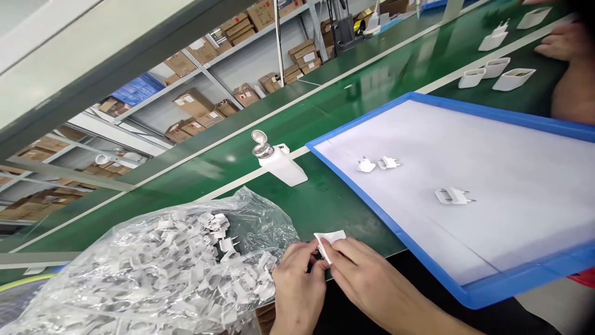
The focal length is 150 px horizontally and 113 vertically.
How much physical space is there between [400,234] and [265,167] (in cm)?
26.8

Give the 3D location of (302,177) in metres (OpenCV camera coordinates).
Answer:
(0.018, 0.037, 0.378)

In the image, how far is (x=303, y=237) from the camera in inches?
11.61

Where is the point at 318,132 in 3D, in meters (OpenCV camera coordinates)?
(0.094, -0.175, 0.573)

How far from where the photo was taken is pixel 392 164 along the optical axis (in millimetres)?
296

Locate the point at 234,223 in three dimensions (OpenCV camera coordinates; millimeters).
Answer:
(-161, 202, 388)

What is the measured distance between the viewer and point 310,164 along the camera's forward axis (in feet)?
1.374

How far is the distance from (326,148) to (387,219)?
26.3cm

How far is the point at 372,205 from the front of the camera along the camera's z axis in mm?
254

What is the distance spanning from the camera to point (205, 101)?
107.84 inches

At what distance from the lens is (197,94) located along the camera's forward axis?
263.3cm

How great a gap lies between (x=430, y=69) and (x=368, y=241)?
4.282 feet

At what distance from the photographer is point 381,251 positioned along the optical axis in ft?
0.786

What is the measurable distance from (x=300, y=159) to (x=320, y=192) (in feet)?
0.531

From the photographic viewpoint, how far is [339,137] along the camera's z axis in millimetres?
420

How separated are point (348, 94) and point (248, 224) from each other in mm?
1688

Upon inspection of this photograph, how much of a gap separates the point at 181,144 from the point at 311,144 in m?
1.282

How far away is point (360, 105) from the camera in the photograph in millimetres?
1570
